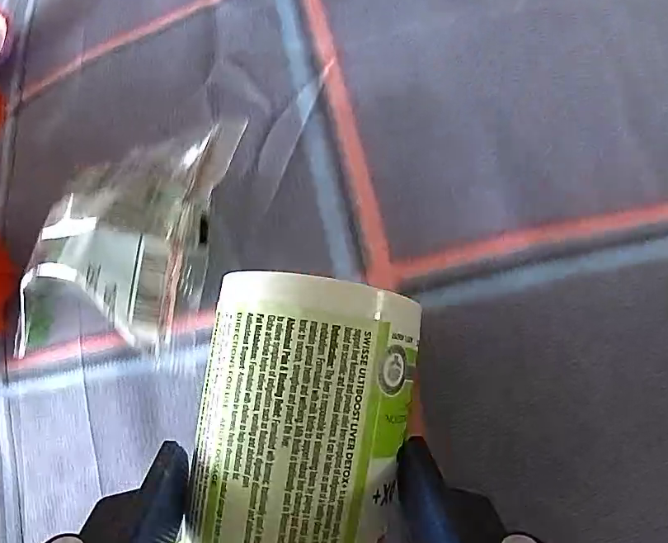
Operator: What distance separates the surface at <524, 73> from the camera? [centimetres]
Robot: I'd estimate 15.5 cm.
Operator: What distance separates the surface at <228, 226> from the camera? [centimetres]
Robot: Somewhere near 17.1 cm.
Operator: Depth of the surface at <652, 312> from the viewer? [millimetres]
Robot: 126 mm or so.
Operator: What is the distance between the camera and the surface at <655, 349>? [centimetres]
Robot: It's 12.4 cm away.
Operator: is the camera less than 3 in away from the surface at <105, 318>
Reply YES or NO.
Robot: NO
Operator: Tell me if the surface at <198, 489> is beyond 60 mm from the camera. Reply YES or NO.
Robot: YES
